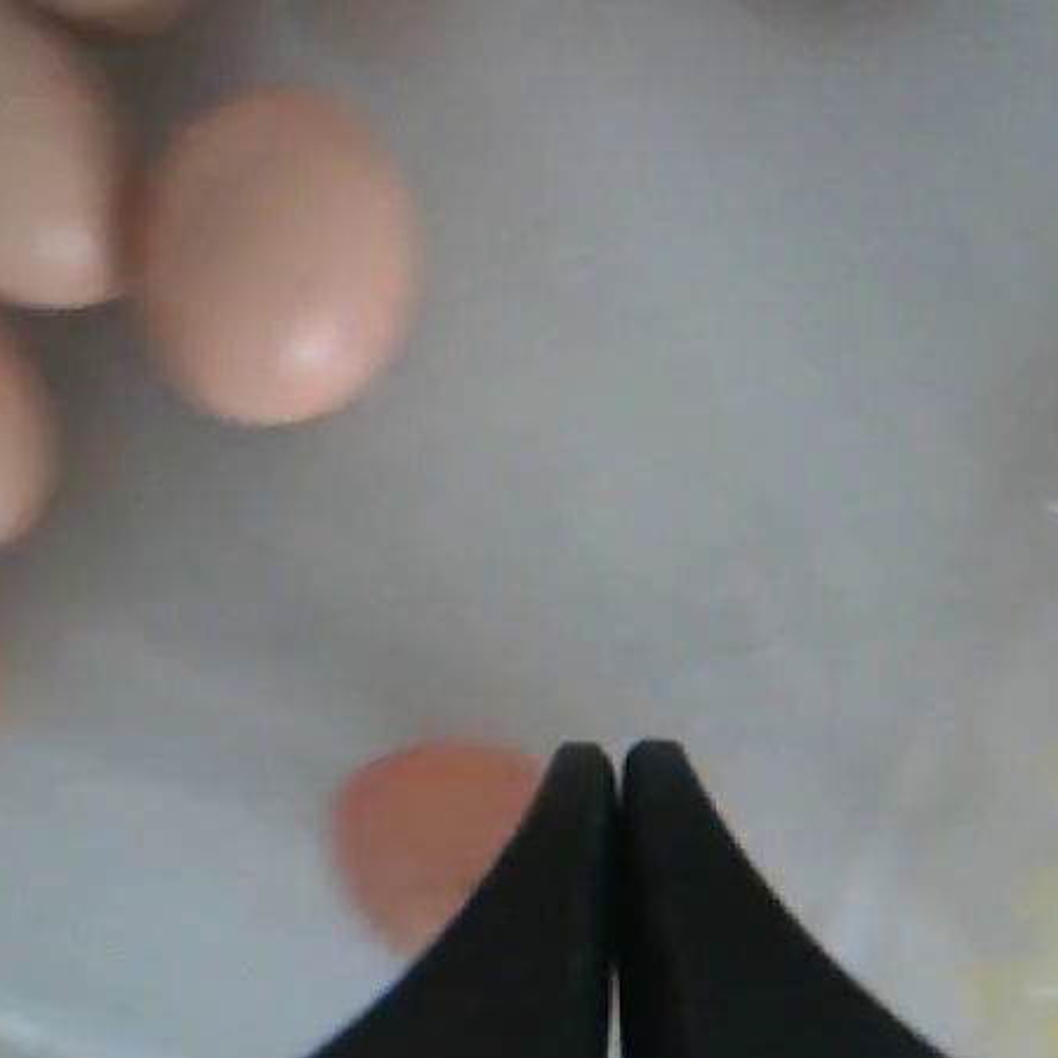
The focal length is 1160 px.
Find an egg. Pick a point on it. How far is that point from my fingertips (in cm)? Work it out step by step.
Where the fingertips would meet: pixel (624, 826), depth ≈ 12.0 cm
Egg: pixel (427, 849), depth ≈ 21.8 cm
Ahead = object depth - fingertip depth = 21.8 - 12.0 = 9.8 cm
Right of the fingertips ≈ -3.7 cm
Down from the fingertips ≈ 3.0 cm
Total distance = √(ahead² + right² + down²) = √(9.8² + (-3.7)² + 3.0²) = 10.9 cm
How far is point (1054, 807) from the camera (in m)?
0.250
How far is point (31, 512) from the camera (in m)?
0.199
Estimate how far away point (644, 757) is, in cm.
11.2
